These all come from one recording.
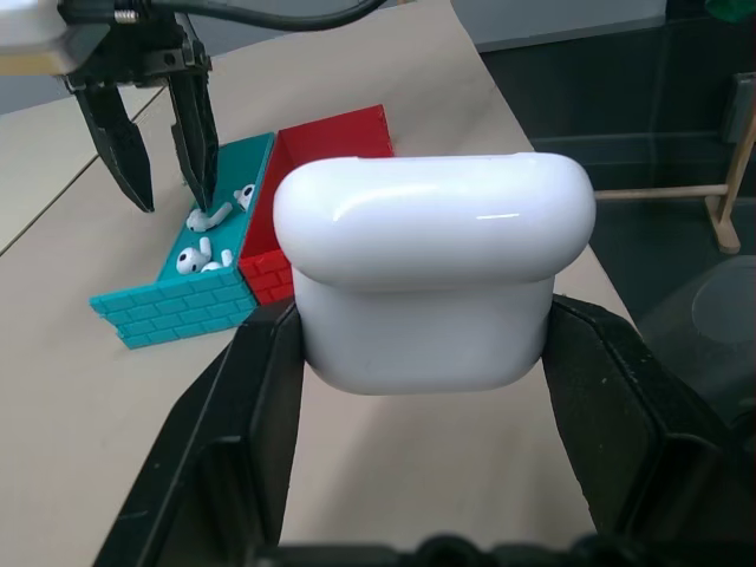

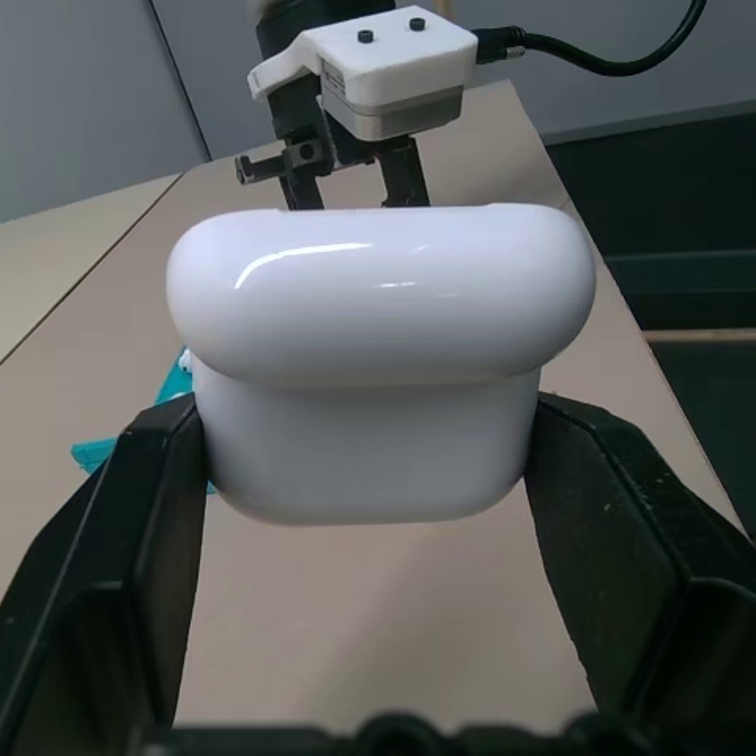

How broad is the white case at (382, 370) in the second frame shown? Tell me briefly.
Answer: Best guess: 4.6 centimeters.
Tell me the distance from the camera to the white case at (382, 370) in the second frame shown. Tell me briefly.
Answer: Somewhere near 7.2 centimeters.
